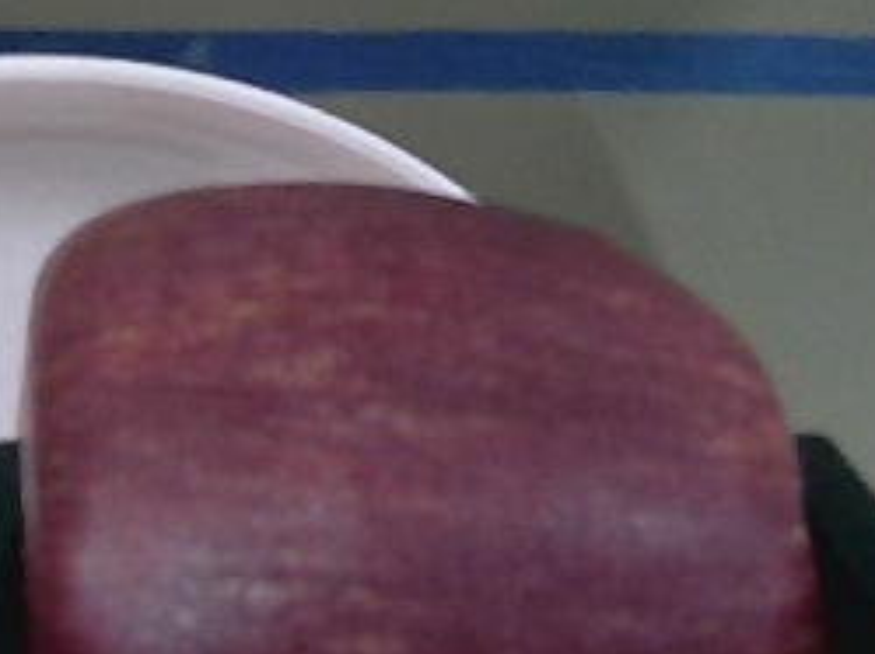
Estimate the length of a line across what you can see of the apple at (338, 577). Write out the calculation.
Physical span: about 6.1 cm
Endpoints: (29, 577), (813, 577)
Span in the image = 813 - 29 = 784 px
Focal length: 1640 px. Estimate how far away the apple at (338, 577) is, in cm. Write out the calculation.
Distance from the camera = focal length * physical span / span in the image = 1640 * 6.1 / 784 = 12.8 cm
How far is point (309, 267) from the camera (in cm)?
13.7
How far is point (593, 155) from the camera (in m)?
0.258
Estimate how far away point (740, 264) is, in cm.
26.7
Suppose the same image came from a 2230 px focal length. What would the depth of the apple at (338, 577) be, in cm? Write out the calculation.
Distance from the camera = focal length * physical span / span in the image = 2230 * 6.1 / 784 = 17.4 cm
